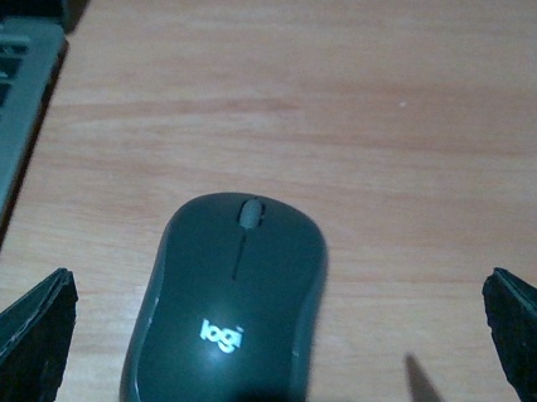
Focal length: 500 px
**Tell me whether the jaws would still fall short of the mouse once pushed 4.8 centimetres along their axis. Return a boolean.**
false

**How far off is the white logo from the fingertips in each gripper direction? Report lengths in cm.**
1.2 to the left, 4.0 down and 2.4 forward

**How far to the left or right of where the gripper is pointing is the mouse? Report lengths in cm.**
1.0 to the left

